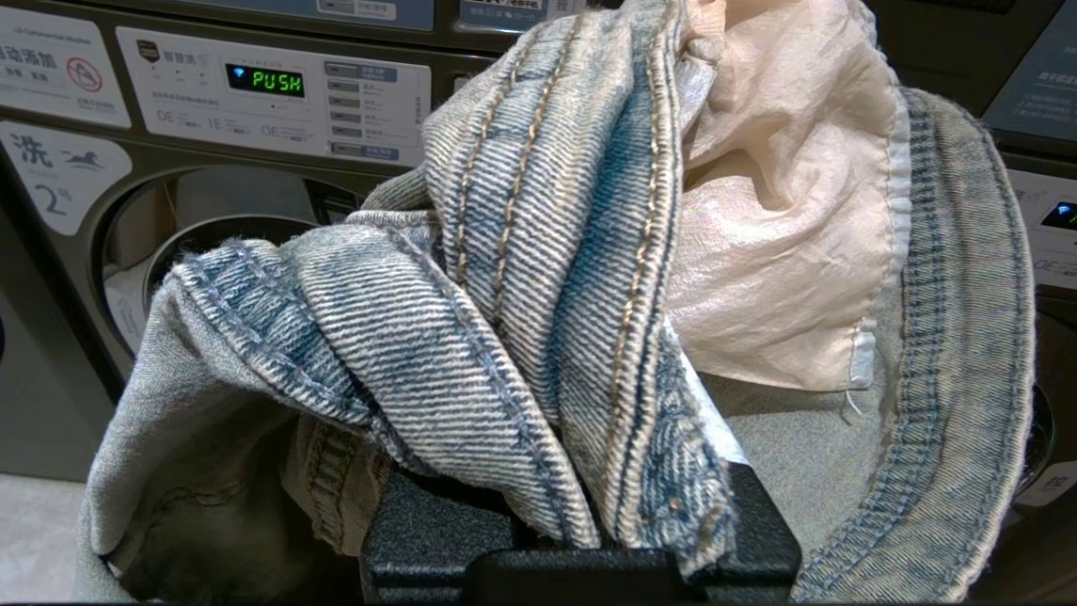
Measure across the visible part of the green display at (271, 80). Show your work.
Actual span ≈ 6.8 cm
Endpoints: (228, 75), (303, 85)
Span in the image = √((303 − 228)² + (85 − 75)²) = 76 px
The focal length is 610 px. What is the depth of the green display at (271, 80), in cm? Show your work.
Distance from the camera = focal length × actual span ÷ span in the image = 610 × 6.8 ÷ 76 = 54.6 cm
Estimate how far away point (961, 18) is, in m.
0.423
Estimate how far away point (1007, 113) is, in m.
0.464
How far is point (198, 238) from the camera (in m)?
0.705
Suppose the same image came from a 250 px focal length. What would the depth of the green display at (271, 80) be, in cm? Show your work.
Distance from the camera = focal length × actual span ÷ span in the image = 250 × 6.8 ÷ 76 = 22.4 cm
